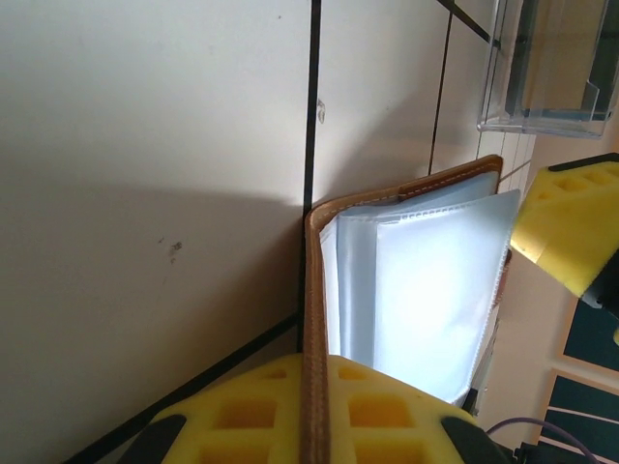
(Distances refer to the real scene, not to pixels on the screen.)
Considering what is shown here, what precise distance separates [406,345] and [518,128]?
169 mm

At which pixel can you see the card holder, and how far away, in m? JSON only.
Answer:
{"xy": [311, 291], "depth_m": 0.090}

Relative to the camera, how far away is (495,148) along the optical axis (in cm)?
31.0

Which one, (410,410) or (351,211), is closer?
(410,410)

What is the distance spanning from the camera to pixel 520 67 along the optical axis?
22.8 centimetres

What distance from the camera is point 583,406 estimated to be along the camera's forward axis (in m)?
0.673

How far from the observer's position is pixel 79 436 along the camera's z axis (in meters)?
0.060

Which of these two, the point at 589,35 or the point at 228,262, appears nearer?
the point at 228,262

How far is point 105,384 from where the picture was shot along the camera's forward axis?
62 mm

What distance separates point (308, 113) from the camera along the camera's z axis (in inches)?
3.63

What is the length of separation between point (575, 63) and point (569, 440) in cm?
73.6

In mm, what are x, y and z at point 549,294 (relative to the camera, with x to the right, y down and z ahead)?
(420, 104, 657)

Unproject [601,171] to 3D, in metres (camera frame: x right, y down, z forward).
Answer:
(0.115, -0.025, 0.148)

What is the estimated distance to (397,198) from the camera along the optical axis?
129 millimetres

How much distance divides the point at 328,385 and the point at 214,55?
0.210 feet

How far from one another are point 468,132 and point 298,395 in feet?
0.674

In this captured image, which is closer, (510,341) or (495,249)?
(495,249)

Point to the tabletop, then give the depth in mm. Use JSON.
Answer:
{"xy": [146, 145], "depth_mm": 59}

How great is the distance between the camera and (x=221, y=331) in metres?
0.083
